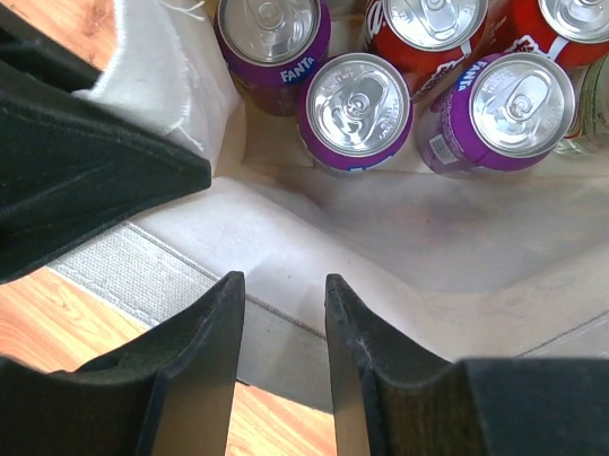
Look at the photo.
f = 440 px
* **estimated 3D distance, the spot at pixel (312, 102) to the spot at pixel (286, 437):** 27.3 cm
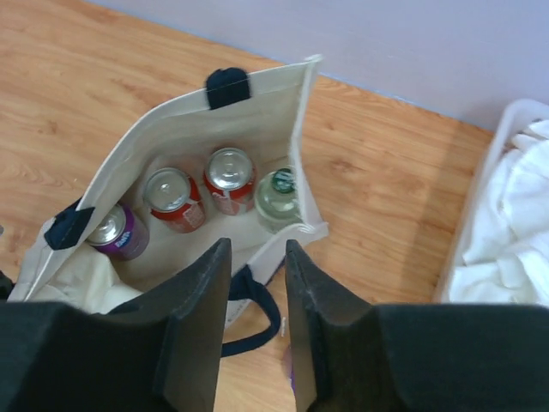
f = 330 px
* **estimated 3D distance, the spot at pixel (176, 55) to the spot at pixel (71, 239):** 41.2 cm
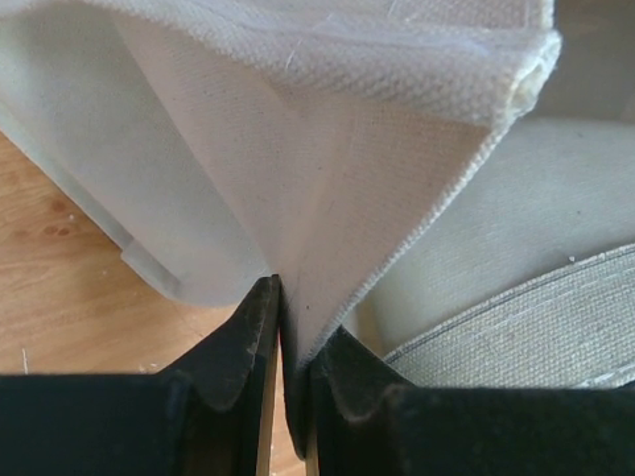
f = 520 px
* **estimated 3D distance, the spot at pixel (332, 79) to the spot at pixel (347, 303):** 4.0 cm
